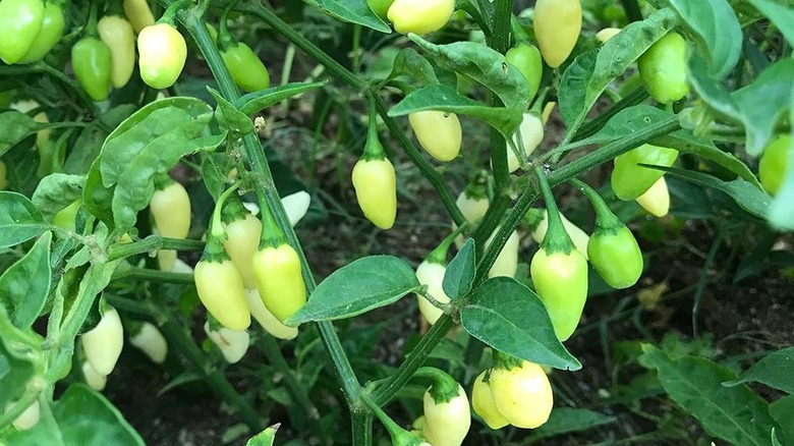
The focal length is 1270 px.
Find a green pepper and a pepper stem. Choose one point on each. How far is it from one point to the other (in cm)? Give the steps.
Green pepper: at (638, 174), depth ≈ 54.9 cm
Pepper stem: at (555, 221), depth ≈ 52.3 cm
Difference in the image plane ≈ 4.4 cm
Depth difference = 54.9 − 52.3 = 2.6 cm
Total distance = √(difference in the image plane² + depth difference²) = √(4.4² + 2.6²) = 5.1 cm
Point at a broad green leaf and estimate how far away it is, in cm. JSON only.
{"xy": [670, 141], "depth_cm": 49.1}
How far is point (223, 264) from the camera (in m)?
0.56
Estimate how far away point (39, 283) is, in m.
0.48
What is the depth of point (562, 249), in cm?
52.4
